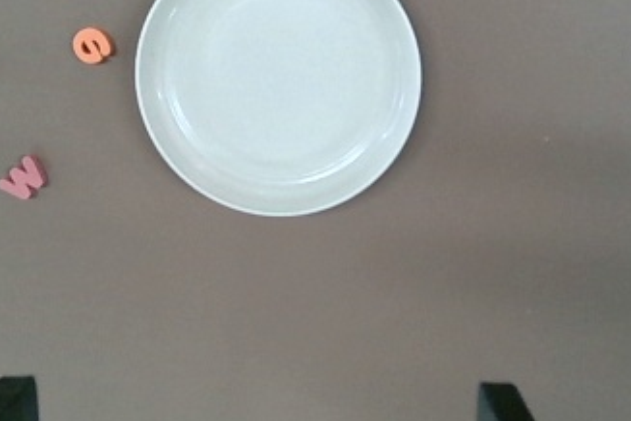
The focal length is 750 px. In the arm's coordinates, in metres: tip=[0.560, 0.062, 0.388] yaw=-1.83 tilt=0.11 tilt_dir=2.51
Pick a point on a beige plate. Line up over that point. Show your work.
Beige plate: at (280, 74)
Going straight down, the gripper lands at: (314, 92)
Offset right in the image ≈ -0.025 m
Offset up in the image ≈ 0.013 m
Image right, in the arm's axes = (cos(yaw), sin(yaw)) = (cos(-1.83), sin(-1.83)) = (-0.256, -0.967)
Image up, in the arm's axes = (-sin(yaw), cos(yaw)) = (0.967, -0.256)
Move = offset right · image right + offset up · image up = -0.025 · (-0.256, -0.967) + 0.013 · (0.967, -0.256) = (0.019, 0.021) m
Goal = tip + move = (0.560, 0.062) + (0.019, 0.021) = (0.579, 0.083) m
Distance to move = √(0.019² + 0.021²) = 0.028 m
Lined up before the move (within 0.02 m)? 0.028 ≥ 0.02, so no
